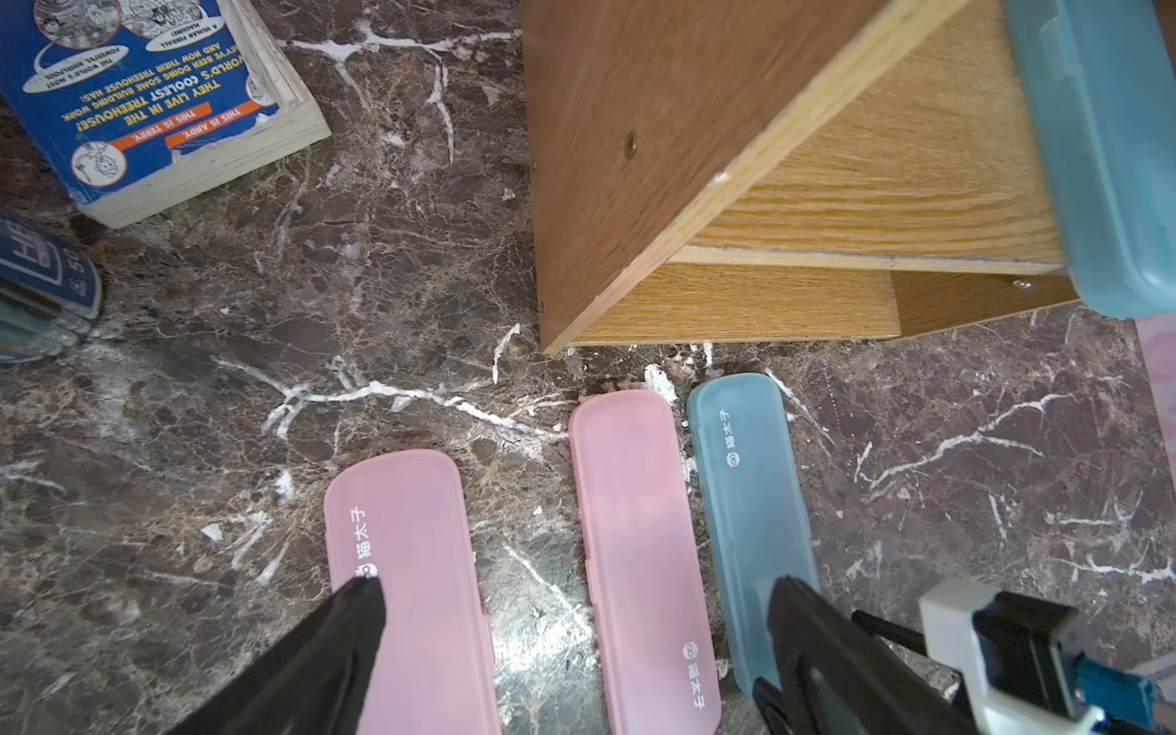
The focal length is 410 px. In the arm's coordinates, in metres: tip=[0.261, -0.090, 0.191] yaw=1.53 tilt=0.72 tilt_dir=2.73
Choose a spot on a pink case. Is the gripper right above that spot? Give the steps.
Pink case: pixel (626, 463)
Going straight down, the gripper lands at: (488, 504)
Offset right in the picture ≈ 0.090 m
Offset up in the picture ≈ 0.024 m
Picture right, in the arm's axes = (cos(yaw), sin(yaw)) = (cos(1.53), sin(1.53)) = (0.041, 0.999)
Picture up, in the arm's axes = (-sin(yaw), cos(yaw)) = (-0.999, 0.041)
Move = offset right × picture right + offset up × picture up = 0.090 × (0.041, 0.999) + 0.024 × (-0.999, 0.041) = (-0.020, 0.091) m
Target = tip + move = (0.261, -0.090) + (-0.020, 0.091) = (0.241, 0.001) m
Distance to move = √((-0.020)² + 0.091²) = 0.093 m
Lined up (within 0.02 m)? 0.093 ≥ 0.02, so no
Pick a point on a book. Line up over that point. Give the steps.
Book: pixel (157, 95)
Going straight down, the gripper lands at: (488, 504)
Offset right in the picture ≈ -0.189 m
Offset up in the picture ≈ 0.210 m
Picture right, in the arm's axes = (cos(yaw), sin(yaw)) = (cos(1.53), sin(1.53)) = (0.041, 0.999)
Picture up, in the arm's axes = (-sin(yaw), cos(yaw)) = (-0.999, 0.041)
Move = offset right × picture right + offset up × picture up = -0.189 × (0.041, 0.999) + 0.210 × (-0.999, 0.041) = (-0.218, -0.180) m
Target = tip + move = (0.261, -0.090) + (-0.218, -0.180) = (0.043, -0.270) m
Distance to move = √((-0.218)² + (-0.180)²) = 0.283 m
Lined up before the move (within 0.02 m)? 0.283 ≥ 0.02, so no
